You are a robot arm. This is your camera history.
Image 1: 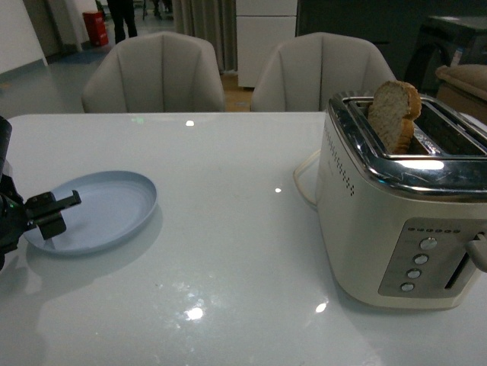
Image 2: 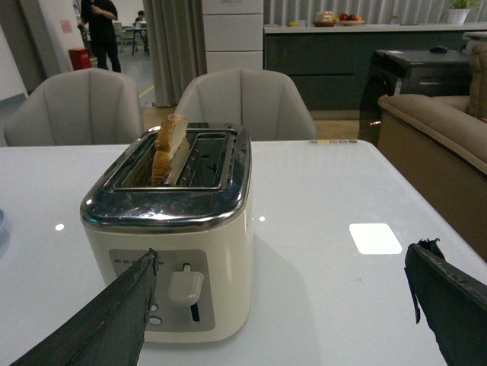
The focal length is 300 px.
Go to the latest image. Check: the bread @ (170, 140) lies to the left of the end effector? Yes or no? yes
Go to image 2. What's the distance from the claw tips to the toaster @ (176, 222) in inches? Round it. approximately 6 inches
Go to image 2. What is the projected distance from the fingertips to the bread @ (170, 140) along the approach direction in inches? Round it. approximately 9 inches
